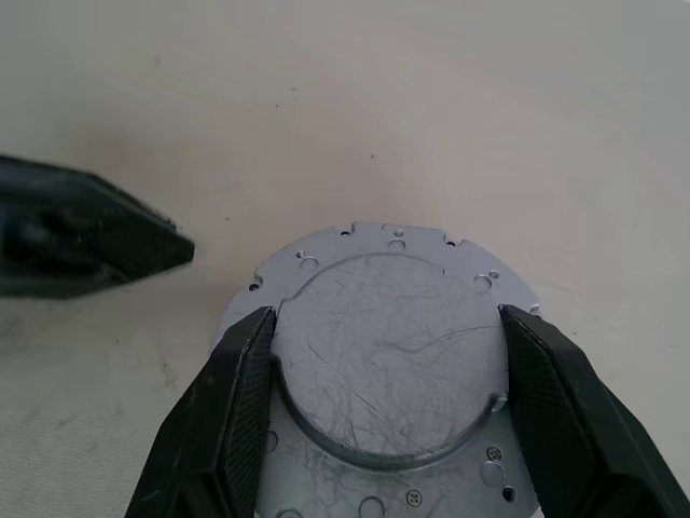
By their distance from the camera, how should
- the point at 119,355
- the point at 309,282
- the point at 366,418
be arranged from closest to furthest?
the point at 366,418, the point at 309,282, the point at 119,355

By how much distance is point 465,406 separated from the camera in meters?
0.086

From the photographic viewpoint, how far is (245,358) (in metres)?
0.081

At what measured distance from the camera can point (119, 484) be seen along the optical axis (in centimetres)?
11.4

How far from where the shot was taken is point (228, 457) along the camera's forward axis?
0.064 m

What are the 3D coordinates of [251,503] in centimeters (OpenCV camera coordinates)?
(-1.6, 4.4, 7.5)

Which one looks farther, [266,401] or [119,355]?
[119,355]

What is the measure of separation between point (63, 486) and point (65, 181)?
0.081m

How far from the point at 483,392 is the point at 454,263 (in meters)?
0.036

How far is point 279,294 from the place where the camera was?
0.109 metres

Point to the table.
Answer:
[485,108]

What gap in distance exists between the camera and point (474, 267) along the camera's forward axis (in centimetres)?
11.2

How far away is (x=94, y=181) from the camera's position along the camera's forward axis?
0.108 meters

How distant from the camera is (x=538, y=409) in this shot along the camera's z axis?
3.10 inches

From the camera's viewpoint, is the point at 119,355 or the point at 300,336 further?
the point at 119,355

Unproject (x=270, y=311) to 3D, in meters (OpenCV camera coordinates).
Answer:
(-0.017, 0.013, 0.102)

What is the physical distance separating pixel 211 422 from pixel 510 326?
0.065 meters
